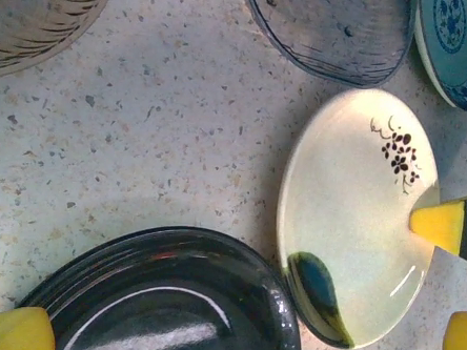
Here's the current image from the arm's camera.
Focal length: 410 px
(1) Measuring x from the photo's centre, increasing to the right, is the blue patterned plate at column 457, row 9's horizontal error negative or positive?
Solution: positive
(2) Would panning the wrist camera slightly left bring the blue patterned plate at column 457, row 9 nearer the image centre?
Solution: no
